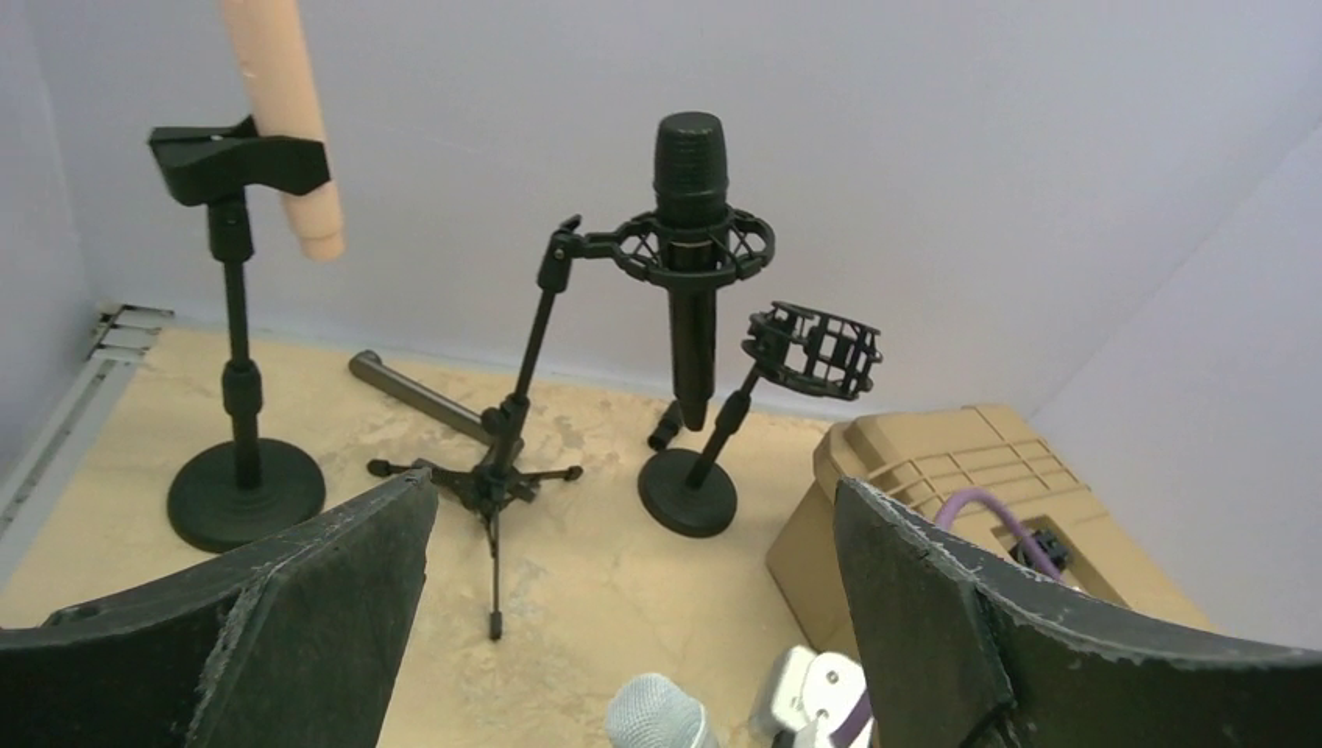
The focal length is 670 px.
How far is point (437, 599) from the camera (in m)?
0.54
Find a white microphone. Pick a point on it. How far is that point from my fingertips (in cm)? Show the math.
Where the fingertips would meet: at (635, 490), depth ≈ 14.8 cm
White microphone: at (653, 712), depth ≈ 32.6 cm
Forward = object depth - fingertip depth = 32.6 - 14.8 = 17.8 cm
Right of the fingertips ≈ -0.1 cm
Down from the fingertips ≈ 13.8 cm
Distance = √(forward² + right² + down²) = √(17.8² + (-0.1)² + 13.8²) = 22.5 cm
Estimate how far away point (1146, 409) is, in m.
0.88
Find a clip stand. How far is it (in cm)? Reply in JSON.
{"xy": [250, 486], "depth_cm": 52.9}
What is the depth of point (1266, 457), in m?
0.75
